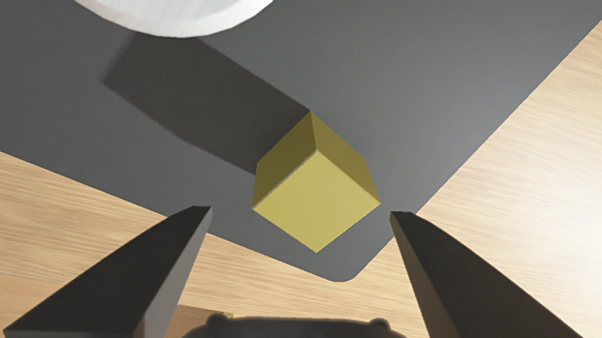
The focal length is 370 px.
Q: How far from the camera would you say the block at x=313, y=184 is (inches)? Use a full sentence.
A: Looking through the camera, the block at x=313, y=184 is about 7.4 inches away.
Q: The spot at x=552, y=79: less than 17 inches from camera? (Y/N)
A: Y
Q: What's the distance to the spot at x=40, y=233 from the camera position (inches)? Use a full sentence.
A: The distance between the camera and the spot at x=40, y=233 comes out to 10.5 inches.
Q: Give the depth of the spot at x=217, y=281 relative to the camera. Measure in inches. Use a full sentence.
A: The spot at x=217, y=281 appears at a camera distance of 11.8 inches.
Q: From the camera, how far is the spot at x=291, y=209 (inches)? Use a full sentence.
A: As far as I can tell, the spot at x=291, y=209 is 7.8 inches from the camera.
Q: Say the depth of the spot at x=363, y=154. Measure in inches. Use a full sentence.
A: The camera depth at the spot at x=363, y=154 is 9.4 inches.
